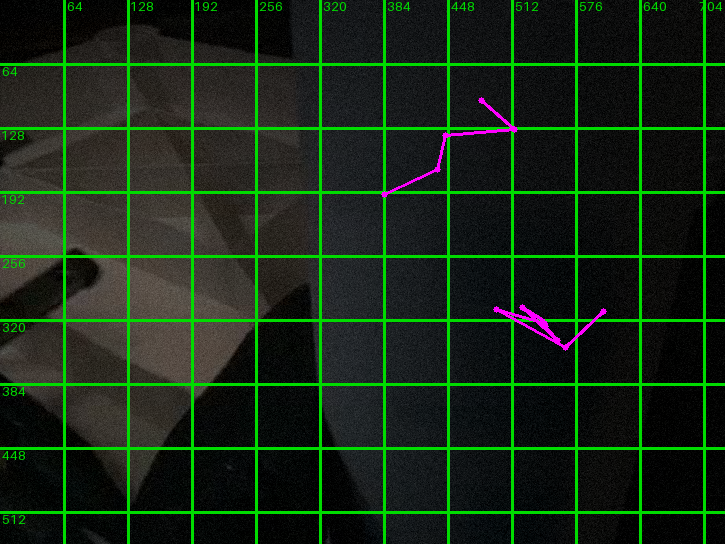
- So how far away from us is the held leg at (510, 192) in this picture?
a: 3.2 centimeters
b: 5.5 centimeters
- b: 5.5 centimeters
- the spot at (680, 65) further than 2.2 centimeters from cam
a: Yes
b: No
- a: Yes
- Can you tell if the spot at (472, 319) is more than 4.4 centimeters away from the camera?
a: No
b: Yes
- b: Yes
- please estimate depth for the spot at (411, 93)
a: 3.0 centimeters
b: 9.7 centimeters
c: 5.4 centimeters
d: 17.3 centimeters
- c: 5.4 centimeters
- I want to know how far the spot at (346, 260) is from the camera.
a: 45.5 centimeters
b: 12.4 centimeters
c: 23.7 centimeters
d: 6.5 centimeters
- d: 6.5 centimeters
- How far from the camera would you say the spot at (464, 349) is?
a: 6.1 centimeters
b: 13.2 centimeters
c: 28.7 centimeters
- a: 6.1 centimeters
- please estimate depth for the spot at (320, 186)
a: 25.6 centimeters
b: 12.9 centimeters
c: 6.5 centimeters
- c: 6.5 centimeters
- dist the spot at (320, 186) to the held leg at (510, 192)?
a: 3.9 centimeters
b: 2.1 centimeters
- b: 2.1 centimeters
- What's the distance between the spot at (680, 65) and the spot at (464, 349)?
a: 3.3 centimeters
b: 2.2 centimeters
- a: 3.3 centimeters
